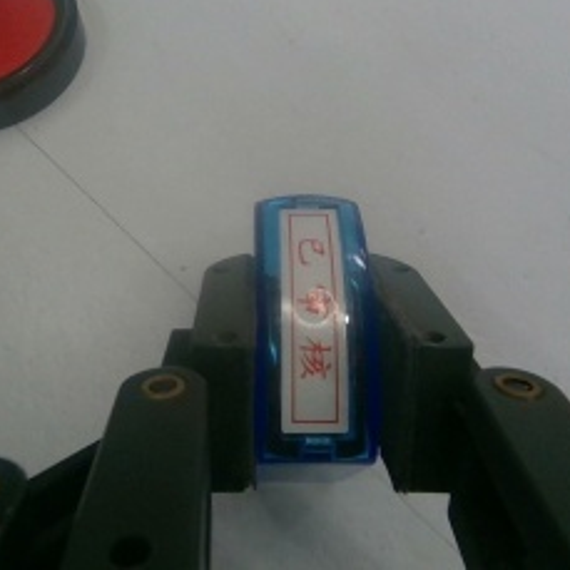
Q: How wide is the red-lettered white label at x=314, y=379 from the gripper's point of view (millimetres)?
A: around 10 millimetres
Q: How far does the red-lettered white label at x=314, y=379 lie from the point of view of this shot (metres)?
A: around 0.085 metres
